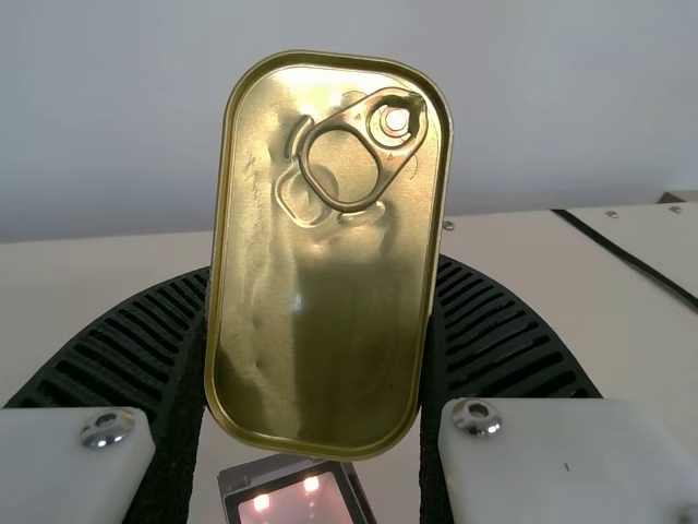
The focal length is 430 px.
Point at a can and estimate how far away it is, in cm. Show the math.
Location: (335, 150)
Edges: (301, 453), (345, 56)
Apparent size = √((345 − 301)² + (453 − 56)²) = 399 px
True size ≈ 9.1 cm
Depth = focal length × true size / apparent size = 430 × 9.1 / 399 = 9.8 cm
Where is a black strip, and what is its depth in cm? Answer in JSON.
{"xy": [565, 215], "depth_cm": 50.9}
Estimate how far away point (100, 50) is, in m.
0.29
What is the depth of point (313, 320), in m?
0.10
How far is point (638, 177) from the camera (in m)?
0.62
